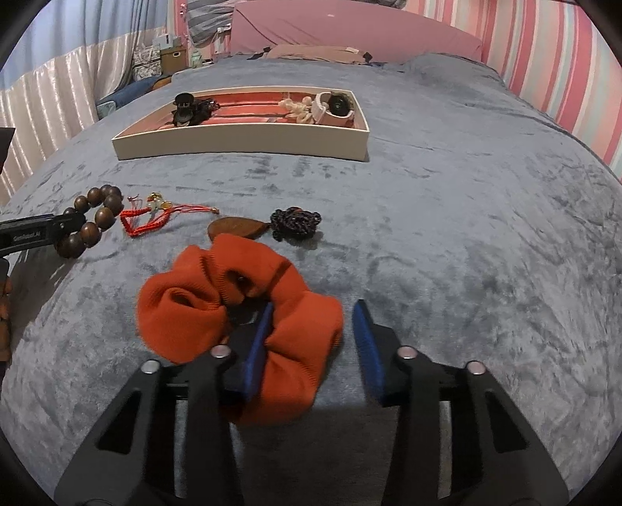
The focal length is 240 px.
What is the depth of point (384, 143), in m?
0.280
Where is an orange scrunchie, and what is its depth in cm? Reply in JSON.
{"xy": [182, 315], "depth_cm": 8.1}
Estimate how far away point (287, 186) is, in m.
0.195
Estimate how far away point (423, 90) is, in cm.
70.2
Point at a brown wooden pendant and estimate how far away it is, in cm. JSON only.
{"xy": [245, 227], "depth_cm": 15.2}
